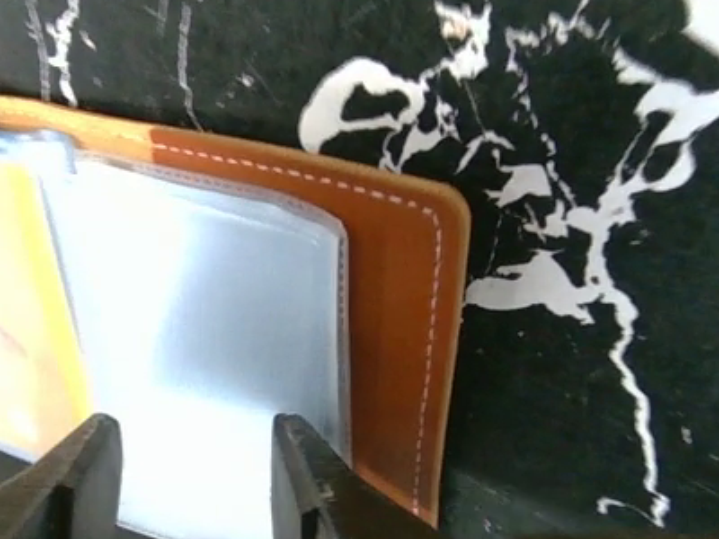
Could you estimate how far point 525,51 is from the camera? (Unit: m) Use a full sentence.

Point 525,51 has a depth from the camera of 0.109 m.

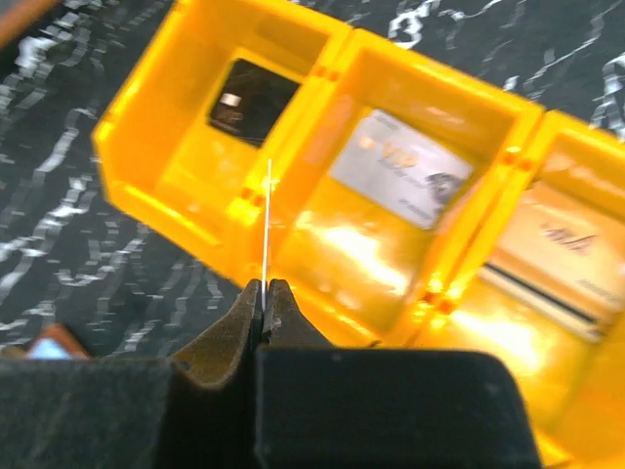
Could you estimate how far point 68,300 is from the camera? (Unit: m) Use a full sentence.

Point 68,300 has a depth from the camera of 0.348 m.

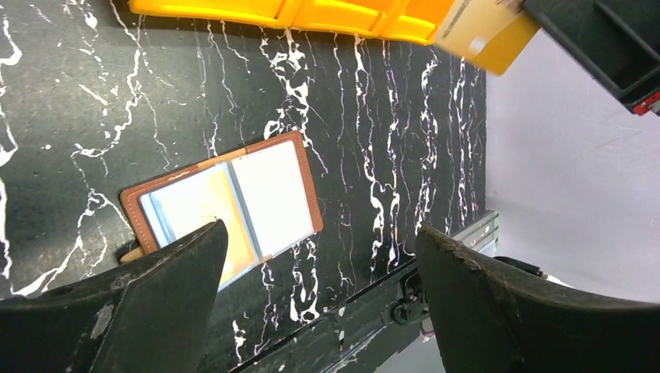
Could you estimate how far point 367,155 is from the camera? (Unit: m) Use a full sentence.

Point 367,155 has a depth from the camera of 0.411 m.

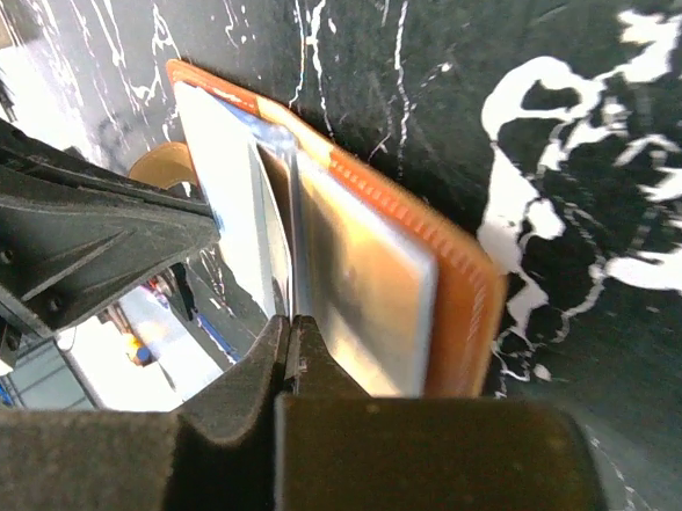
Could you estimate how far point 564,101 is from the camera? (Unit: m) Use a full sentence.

Point 564,101 has a depth from the camera of 0.087 m.

